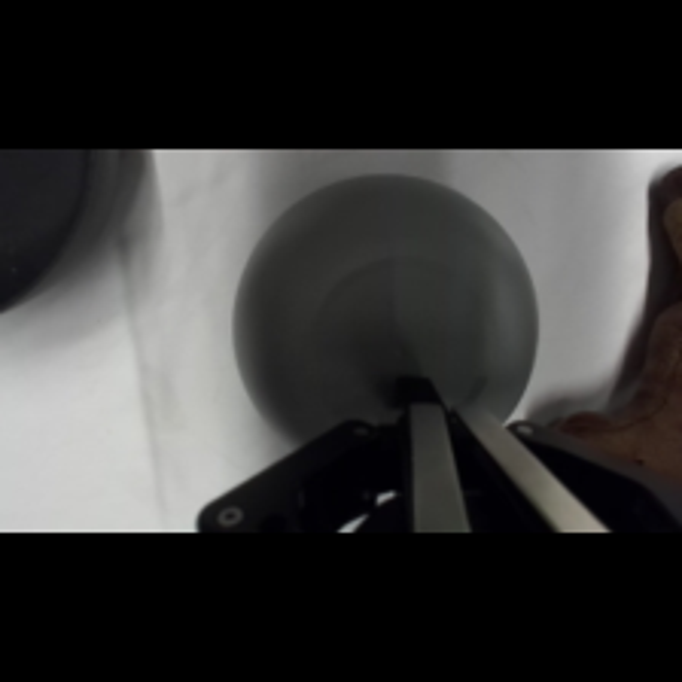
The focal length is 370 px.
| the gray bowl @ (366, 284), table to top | 2.7 inches |
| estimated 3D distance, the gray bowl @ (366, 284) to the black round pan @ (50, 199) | 7.2 inches |
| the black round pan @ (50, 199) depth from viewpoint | 7.9 inches |
